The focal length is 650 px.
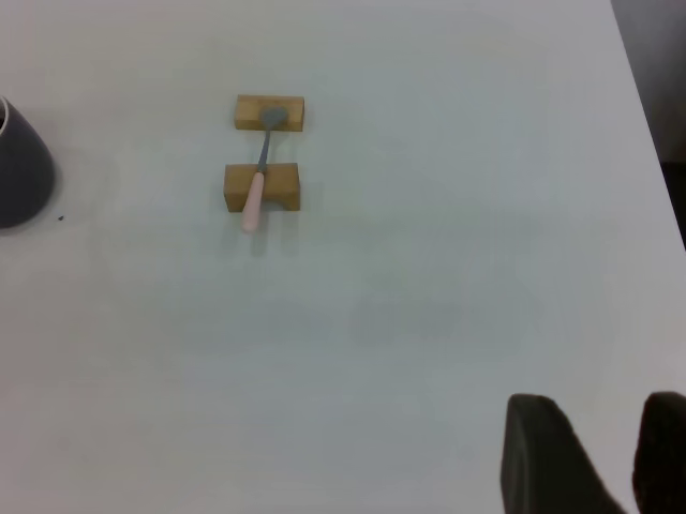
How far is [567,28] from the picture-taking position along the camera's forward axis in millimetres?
663

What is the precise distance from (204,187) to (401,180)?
171mm

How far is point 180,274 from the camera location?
520mm

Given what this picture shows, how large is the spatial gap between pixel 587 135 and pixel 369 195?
0.688 ft

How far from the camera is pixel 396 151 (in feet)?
1.913

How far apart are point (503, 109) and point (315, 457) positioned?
36.1 centimetres

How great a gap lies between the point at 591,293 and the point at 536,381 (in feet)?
0.295

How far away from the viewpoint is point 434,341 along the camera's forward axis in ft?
1.619

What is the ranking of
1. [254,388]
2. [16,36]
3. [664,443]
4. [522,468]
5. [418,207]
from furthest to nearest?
1. [16,36]
2. [418,207]
3. [254,388]
4. [664,443]
5. [522,468]

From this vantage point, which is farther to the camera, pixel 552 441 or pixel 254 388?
pixel 254 388

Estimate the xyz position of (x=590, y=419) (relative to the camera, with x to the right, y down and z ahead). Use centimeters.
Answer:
(17.8, 11.1, 46.5)

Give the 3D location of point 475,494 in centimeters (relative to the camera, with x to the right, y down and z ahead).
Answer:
(9.2, 15.5, 43.9)

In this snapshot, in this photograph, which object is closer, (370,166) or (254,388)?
(254,388)

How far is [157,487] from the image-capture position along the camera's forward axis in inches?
17.31

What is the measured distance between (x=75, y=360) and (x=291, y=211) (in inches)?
8.00

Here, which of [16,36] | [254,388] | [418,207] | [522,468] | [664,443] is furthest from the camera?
[16,36]

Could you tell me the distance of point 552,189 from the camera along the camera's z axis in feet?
1.851

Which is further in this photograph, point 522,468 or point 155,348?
point 155,348

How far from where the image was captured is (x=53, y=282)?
51.5 centimetres

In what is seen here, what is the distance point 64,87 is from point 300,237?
278mm

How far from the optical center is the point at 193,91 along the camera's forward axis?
0.616 m

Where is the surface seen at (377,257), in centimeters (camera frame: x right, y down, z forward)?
(3.2, -0.4, 52.9)

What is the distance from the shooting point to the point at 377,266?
525 millimetres
